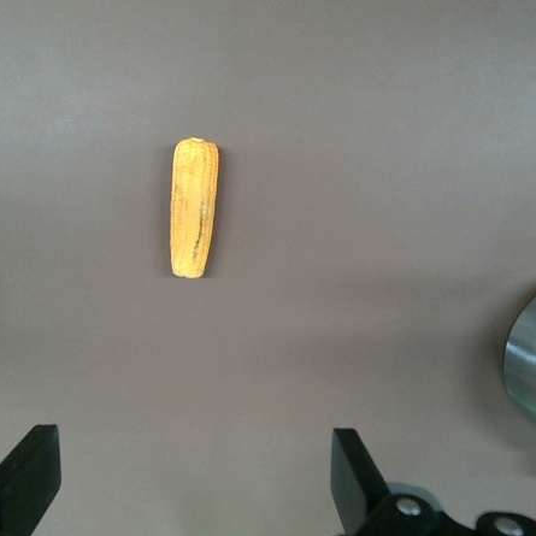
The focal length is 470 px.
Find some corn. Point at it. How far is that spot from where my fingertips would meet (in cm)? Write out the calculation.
Where the fingertips would meet: pixel (200, 440), depth ~ 16.4 cm
Corn: pixel (196, 157), depth ~ 49.4 cm
Ahead = object depth - fingertip depth = 49.4 - 16.4 = 33.0 cm
Right of the fingertips ~ -2.5 cm
Down from the fingertips ~ -18.0 cm
Straight-line distance = sqrt(ahead**2 + right**2 + down**2) = sqrt(33.0**2 + (-2.5)**2 + (-18.0)**2) = 37.7 cm
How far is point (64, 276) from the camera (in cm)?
57.2
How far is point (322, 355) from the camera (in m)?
0.589
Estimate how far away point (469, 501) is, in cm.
63.1
